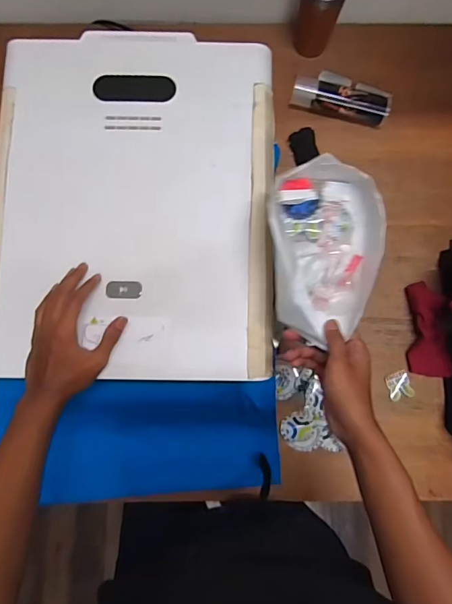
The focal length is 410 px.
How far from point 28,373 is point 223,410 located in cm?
31.5

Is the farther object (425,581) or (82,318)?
(82,318)

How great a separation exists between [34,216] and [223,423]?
444 mm

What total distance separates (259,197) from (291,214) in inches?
3.56

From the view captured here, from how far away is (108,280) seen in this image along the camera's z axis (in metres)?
0.571

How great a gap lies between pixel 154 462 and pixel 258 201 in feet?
1.499

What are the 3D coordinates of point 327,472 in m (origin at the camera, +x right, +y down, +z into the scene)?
(0.175, 0.291, 0.719)

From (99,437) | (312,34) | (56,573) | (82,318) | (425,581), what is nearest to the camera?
(425,581)

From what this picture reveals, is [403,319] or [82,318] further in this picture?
[403,319]

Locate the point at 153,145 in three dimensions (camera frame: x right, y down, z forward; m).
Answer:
(-0.106, -0.227, 0.591)

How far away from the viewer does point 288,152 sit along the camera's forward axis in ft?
2.544

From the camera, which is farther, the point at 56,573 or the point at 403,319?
the point at 56,573

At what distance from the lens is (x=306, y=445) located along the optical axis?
0.699m

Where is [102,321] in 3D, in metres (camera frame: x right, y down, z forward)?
(-0.170, 0.026, 0.565)

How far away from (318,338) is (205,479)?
0.367 m

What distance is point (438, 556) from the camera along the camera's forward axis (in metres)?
0.403

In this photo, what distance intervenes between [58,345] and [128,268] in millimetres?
137

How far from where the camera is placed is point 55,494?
25.21 inches

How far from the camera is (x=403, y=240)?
0.749 meters

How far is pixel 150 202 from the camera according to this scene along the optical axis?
1.922 feet

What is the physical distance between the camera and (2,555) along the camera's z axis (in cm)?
37.5

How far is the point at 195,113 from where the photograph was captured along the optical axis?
0.594 meters

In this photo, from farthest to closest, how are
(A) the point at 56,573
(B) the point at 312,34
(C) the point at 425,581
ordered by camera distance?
1. (A) the point at 56,573
2. (B) the point at 312,34
3. (C) the point at 425,581
